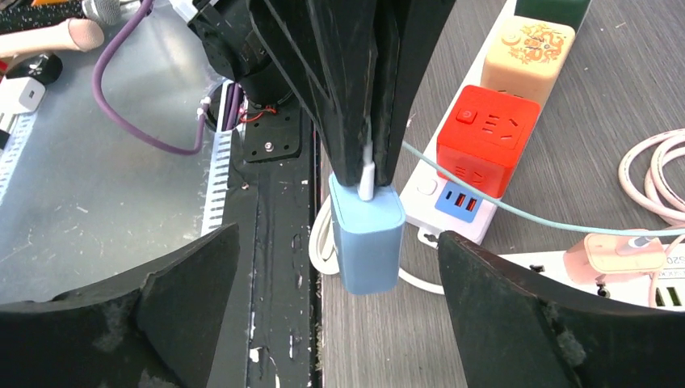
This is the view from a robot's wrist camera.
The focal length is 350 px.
Would sliding the blue plastic plug adapter at pixel column 367, row 222 a little rightward in the image bring it nearer to the white power strip at pixel column 628, row 291?
(A) yes
(B) no
Answer:
A
Held up as a printed transparency and seen from its reverse side, which side of the white power strip at pixel column 628, row 291 would the blue plastic plug adapter at pixel column 367, row 222 be on, left or right?
(A) left
(B) right
Answer:
B
If the blue plastic plug adapter at pixel column 367, row 222 and the white power strip at pixel column 628, row 291 swapped places, would the blue plastic plug adapter at pixel column 367, row 222 end up farther from the camera than it is now?
(A) yes
(B) no
Answer:
A
